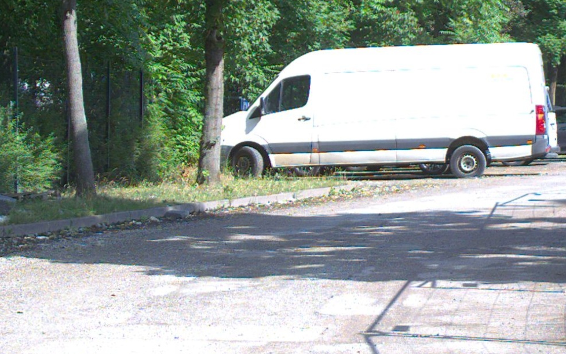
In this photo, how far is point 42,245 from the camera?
781 inches

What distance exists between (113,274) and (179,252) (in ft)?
7.16

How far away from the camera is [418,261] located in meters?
17.7

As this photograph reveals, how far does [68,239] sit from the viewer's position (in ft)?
67.3

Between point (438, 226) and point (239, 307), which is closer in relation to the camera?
point (239, 307)

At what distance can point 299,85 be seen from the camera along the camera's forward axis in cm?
3980

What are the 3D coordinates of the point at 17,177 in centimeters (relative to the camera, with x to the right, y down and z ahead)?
(-345, 1, 2578)

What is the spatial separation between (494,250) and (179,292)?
418cm

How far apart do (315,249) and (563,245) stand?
2.40 meters

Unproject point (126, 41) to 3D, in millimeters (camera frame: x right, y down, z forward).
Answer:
(-2859, -2460, 36320)

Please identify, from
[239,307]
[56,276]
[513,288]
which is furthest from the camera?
[56,276]

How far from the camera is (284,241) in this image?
20.4 meters

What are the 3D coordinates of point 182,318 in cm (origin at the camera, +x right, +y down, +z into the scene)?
(-71, 98, 1396)

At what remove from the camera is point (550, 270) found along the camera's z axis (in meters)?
16.7

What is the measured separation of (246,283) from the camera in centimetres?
1600

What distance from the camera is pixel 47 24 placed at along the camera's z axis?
3724 centimetres

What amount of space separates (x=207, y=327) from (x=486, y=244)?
6436 mm

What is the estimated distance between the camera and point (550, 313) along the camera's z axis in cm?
1388

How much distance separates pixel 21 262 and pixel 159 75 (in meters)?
18.6

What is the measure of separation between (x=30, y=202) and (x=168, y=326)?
10.2 meters

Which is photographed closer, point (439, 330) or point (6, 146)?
point (439, 330)

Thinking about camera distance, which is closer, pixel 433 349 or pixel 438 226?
pixel 433 349

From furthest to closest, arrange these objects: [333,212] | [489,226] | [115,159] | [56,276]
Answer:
1. [115,159]
2. [333,212]
3. [489,226]
4. [56,276]
